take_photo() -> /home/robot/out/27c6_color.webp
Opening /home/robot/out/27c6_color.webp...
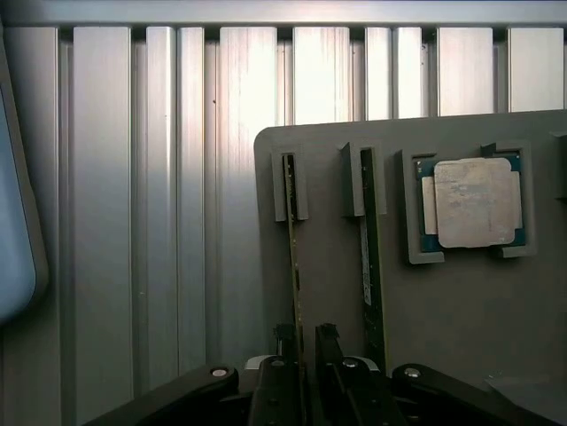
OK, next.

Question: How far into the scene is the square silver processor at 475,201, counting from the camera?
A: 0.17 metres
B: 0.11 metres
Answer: A: 0.17 metres

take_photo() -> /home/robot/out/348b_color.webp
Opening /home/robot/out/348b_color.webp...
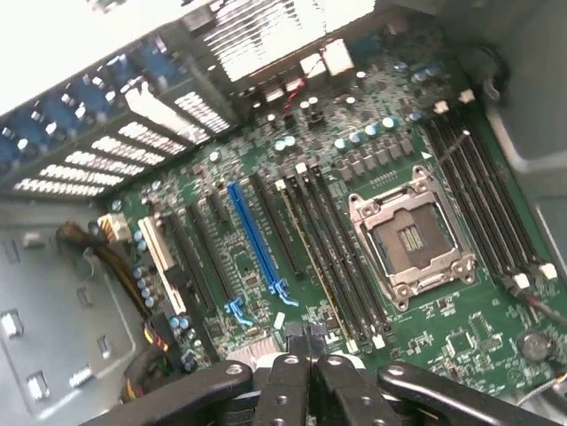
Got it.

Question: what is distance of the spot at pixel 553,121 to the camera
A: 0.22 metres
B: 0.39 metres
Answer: A: 0.22 metres

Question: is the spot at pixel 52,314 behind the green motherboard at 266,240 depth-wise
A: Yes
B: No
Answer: B: No

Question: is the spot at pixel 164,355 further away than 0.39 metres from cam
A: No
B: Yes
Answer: A: No

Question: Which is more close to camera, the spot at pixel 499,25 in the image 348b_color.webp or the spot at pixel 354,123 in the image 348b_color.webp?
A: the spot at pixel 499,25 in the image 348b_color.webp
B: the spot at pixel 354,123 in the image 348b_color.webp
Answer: A: the spot at pixel 499,25 in the image 348b_color.webp

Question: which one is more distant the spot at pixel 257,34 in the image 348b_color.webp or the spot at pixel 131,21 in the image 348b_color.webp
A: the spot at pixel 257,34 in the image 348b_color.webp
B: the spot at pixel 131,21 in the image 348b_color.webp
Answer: A: the spot at pixel 257,34 in the image 348b_color.webp

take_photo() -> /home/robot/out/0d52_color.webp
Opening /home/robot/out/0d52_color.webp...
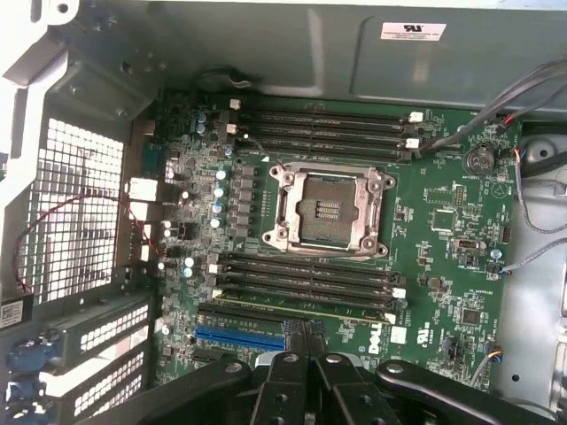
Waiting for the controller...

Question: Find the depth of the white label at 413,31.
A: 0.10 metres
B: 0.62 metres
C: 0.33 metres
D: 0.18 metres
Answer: D: 0.18 metres

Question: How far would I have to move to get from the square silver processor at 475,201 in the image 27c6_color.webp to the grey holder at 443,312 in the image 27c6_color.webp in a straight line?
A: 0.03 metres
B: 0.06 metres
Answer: B: 0.06 metres

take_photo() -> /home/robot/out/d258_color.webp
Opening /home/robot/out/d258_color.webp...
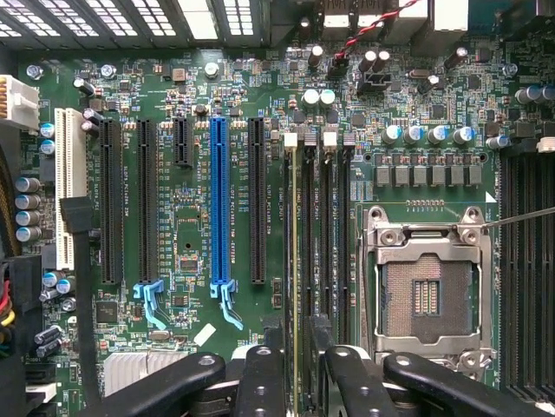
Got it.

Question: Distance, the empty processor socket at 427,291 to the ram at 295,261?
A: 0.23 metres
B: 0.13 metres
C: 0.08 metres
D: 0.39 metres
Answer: C: 0.08 metres

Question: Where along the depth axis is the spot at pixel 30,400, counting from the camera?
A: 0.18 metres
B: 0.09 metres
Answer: A: 0.18 metres

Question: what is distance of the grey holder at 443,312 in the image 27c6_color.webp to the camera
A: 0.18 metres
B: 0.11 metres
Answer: A: 0.18 metres

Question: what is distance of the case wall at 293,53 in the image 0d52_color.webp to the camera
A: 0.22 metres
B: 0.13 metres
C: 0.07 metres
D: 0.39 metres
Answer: A: 0.22 metres

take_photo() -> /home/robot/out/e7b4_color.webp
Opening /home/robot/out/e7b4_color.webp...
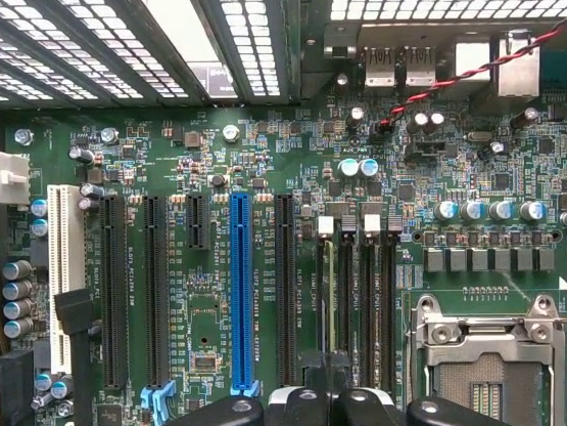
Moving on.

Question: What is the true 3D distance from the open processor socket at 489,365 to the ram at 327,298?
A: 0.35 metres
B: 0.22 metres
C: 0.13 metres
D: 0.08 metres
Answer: D: 0.08 metres

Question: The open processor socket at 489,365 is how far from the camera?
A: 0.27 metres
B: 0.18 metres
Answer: B: 0.18 metres

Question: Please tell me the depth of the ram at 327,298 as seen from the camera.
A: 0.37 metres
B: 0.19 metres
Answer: B: 0.19 metres

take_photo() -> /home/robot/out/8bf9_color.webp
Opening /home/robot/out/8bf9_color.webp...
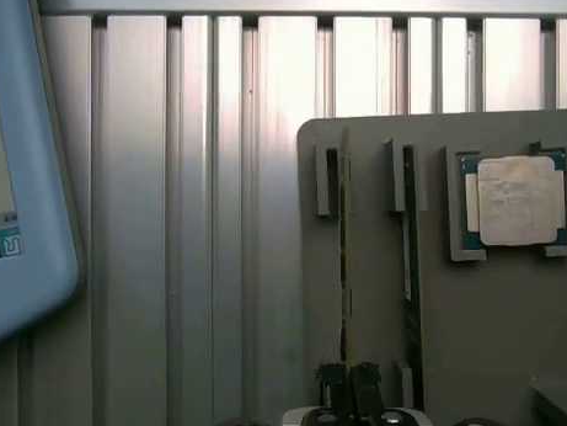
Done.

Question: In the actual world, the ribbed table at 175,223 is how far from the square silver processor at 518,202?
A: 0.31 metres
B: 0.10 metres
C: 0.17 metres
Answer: C: 0.17 metres

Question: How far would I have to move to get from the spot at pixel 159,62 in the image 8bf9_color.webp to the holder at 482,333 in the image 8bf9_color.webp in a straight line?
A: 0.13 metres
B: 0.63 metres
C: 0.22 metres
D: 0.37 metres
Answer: C: 0.22 metres

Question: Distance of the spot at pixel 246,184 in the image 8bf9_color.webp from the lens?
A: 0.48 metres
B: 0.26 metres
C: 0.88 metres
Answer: B: 0.26 metres

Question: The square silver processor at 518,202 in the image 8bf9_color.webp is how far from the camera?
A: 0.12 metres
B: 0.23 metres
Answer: B: 0.23 metres

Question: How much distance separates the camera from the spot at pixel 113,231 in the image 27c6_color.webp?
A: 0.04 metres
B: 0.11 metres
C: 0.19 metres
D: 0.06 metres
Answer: C: 0.19 metres

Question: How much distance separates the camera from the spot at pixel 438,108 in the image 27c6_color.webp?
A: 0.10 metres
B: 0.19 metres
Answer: B: 0.19 metres

